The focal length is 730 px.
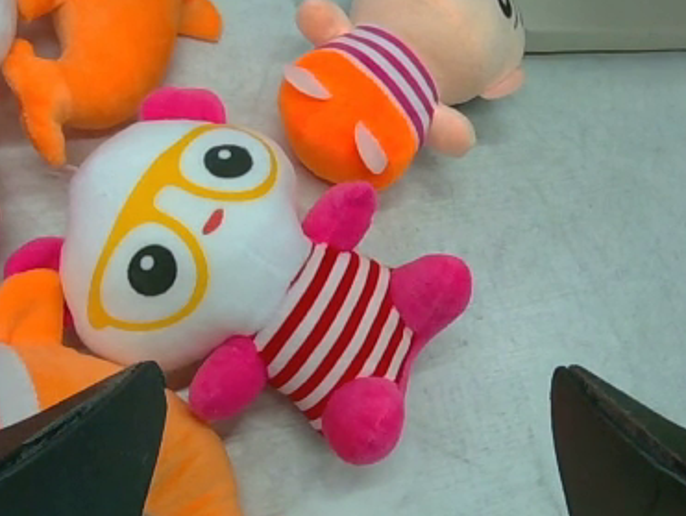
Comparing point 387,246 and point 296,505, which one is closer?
point 296,505

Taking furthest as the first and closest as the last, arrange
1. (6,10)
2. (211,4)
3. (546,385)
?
(211,4) > (546,385) > (6,10)

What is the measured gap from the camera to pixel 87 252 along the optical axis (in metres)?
0.314

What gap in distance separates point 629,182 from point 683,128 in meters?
0.081

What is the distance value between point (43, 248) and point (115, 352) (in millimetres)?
57

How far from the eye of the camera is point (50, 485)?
0.327ft

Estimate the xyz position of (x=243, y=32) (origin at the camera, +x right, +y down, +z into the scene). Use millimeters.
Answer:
(-61, -140, 463)

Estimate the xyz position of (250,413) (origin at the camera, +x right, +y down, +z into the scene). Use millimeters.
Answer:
(-47, 79, 370)

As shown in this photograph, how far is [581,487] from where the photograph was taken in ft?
0.404

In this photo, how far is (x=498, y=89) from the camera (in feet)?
1.438

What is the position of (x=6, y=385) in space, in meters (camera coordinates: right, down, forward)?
(-0.125, 0.048, 0.275)

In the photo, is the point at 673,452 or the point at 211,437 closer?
the point at 673,452

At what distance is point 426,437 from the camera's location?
0.390m

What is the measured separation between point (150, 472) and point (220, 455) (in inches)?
7.61

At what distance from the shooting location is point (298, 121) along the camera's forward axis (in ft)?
1.265

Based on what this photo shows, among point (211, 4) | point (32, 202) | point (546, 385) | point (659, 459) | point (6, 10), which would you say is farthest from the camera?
point (211, 4)

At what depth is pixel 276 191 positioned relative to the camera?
333 millimetres

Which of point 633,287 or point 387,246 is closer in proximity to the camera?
point 387,246

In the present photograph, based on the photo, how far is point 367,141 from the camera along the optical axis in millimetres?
379

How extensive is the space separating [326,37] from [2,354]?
233 mm

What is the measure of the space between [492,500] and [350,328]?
0.445 feet

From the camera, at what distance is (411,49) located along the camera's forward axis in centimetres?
40.1

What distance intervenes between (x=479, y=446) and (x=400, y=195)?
15.7 centimetres
